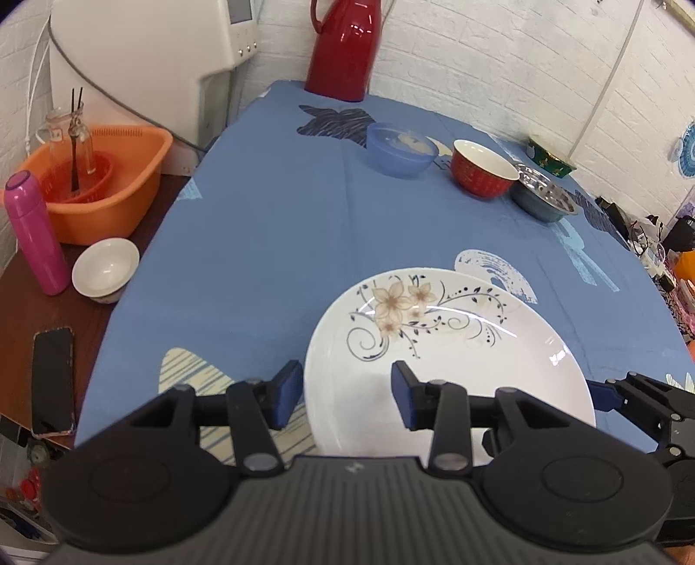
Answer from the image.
How do the point at <302, 271> and the point at <461, 147> compare, which is closer to the camera?
the point at <302, 271>
How do the point at <274, 459> and the point at <392, 36> compare, which is closer to the camera?
the point at <274, 459>
How do the point at <121, 302> and the point at <584, 137> compare, which is closer to the camera?
the point at <121, 302>
